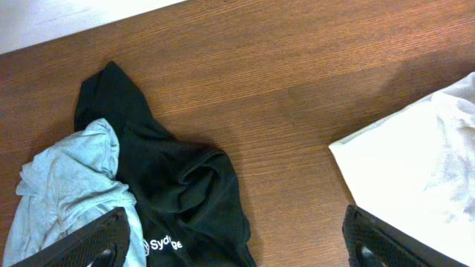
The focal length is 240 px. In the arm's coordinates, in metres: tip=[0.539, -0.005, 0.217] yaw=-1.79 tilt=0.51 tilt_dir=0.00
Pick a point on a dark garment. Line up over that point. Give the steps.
Dark garment: at (179, 173)
Going straight down, the gripper lands at: (257, 166)
Gap right in the image: about -0.093 m
Gap up in the image: about -0.009 m
Image right, in the arm's axes = (cos(yaw), sin(yaw)) = (cos(-1.79), sin(-1.79)) = (-0.217, -0.976)
Image up, in the arm's axes = (-sin(yaw), cos(yaw)) = (0.976, -0.217)
Move = gap right * image right + gap up * image up = -0.093 * (-0.217, -0.976) + (-0.009) * (0.976, -0.217) = (0.011, 0.093) m
Target = tip + move = (0.539, -0.005) + (0.011, 0.093) = (0.550, 0.088) m
Length of the move = sqrt(0.011^2 + 0.093^2) = 0.094 m
Lined up already (within 0.02 m)? 0.094 >= 0.02, so no
